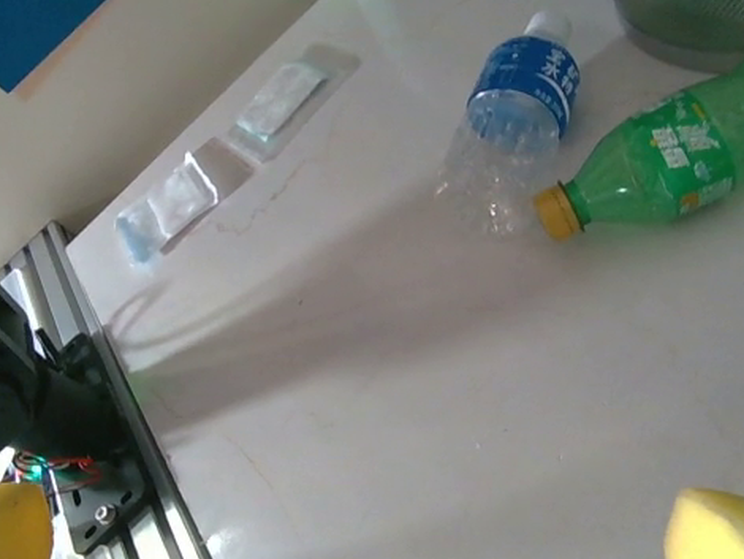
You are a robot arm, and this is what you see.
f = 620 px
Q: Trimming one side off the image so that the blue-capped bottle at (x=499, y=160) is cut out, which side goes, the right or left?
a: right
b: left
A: a
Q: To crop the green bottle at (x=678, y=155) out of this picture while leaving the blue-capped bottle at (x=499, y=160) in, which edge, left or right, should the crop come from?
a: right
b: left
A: a
